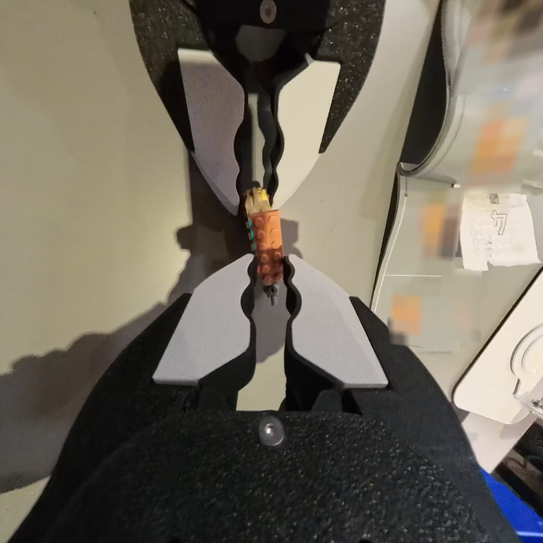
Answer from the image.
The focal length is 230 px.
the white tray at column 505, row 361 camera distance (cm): 29.7
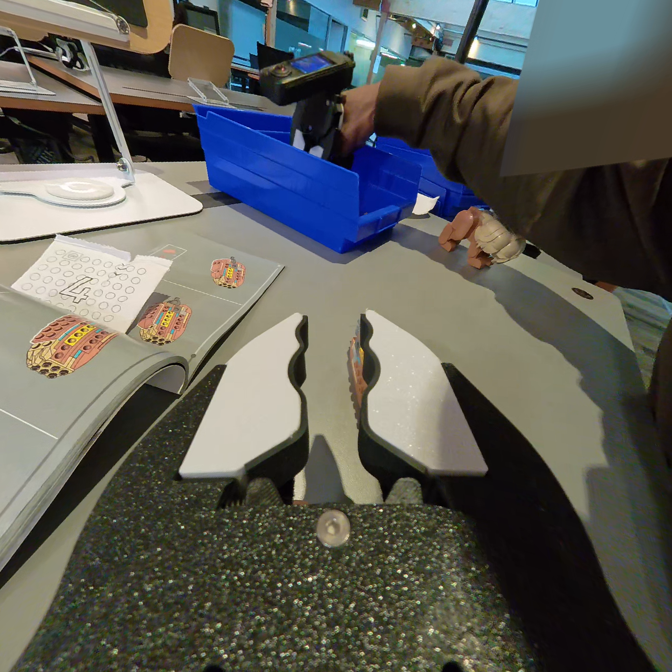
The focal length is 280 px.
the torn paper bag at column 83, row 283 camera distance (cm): 20.7
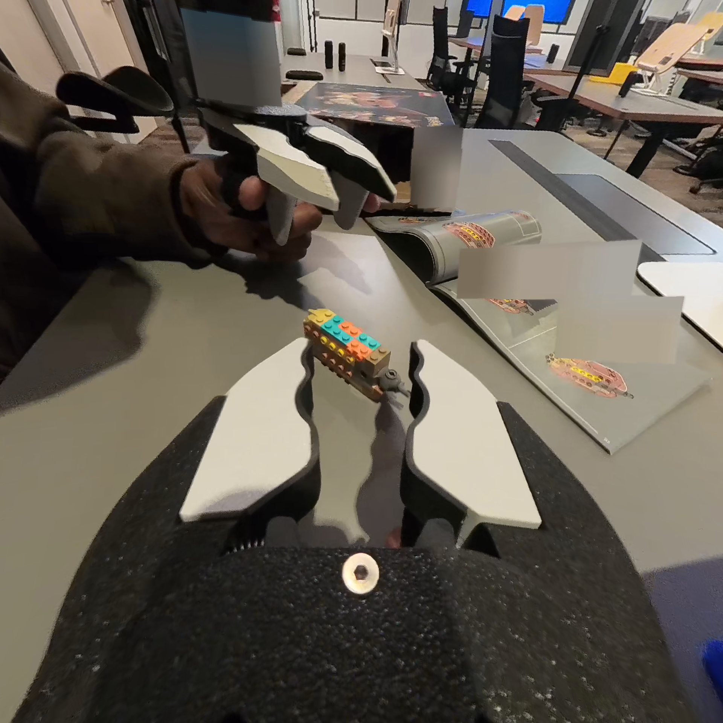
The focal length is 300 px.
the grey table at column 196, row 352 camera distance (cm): 23.2
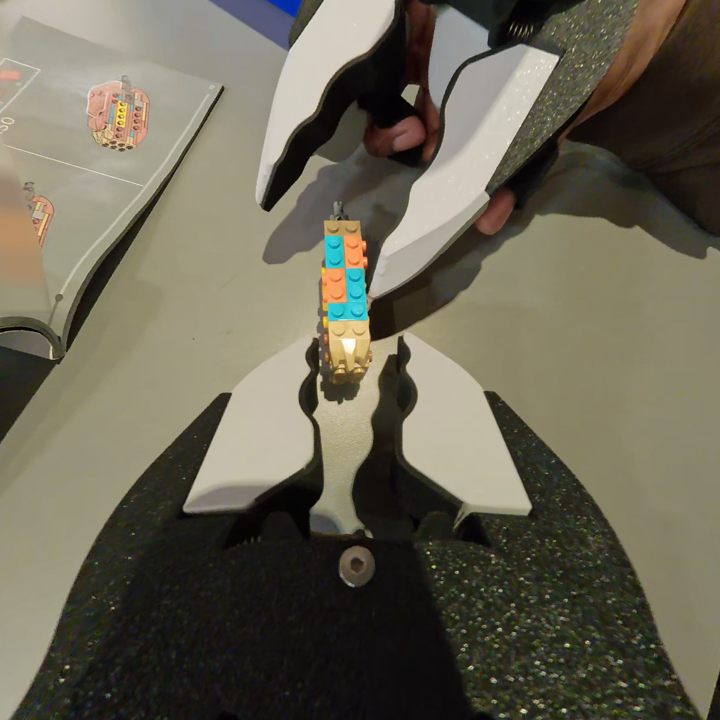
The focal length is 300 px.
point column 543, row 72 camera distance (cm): 9.4
